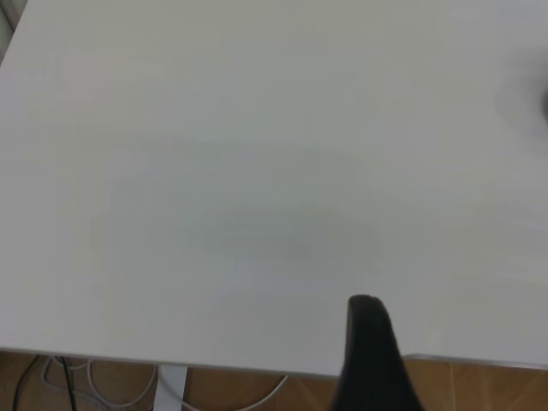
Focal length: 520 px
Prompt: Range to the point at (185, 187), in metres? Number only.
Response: 0.527

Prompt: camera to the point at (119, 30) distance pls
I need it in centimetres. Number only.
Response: 61.1

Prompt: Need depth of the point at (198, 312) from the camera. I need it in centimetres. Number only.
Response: 47.4

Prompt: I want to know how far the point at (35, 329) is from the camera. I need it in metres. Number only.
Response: 0.462

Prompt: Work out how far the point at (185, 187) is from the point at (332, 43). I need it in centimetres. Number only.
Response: 25.0

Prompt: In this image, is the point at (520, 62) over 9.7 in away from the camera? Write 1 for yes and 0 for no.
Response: 1

